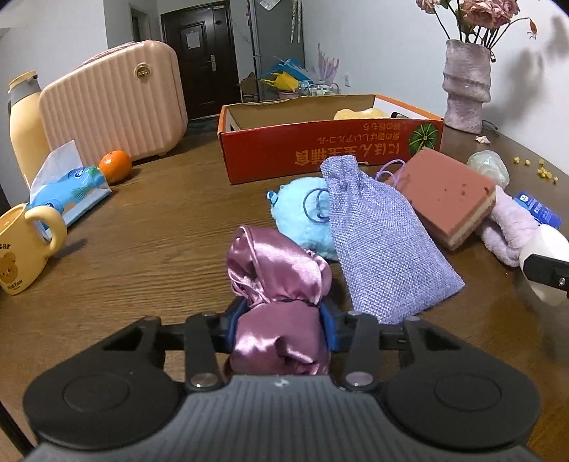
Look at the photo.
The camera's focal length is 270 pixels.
* **distance camera to the spot at pixel (450, 196):** 19.3 centimeters
* **distance camera to the spot at pixel (305, 140):** 30.7 centimeters
* **distance camera to the spot at pixel (154, 130):** 42.0 centimeters
* **distance camera to the spot at pixel (412, 66):** 91.9 centimeters
* **distance camera to the spot at pixel (154, 202):** 32.0 centimeters
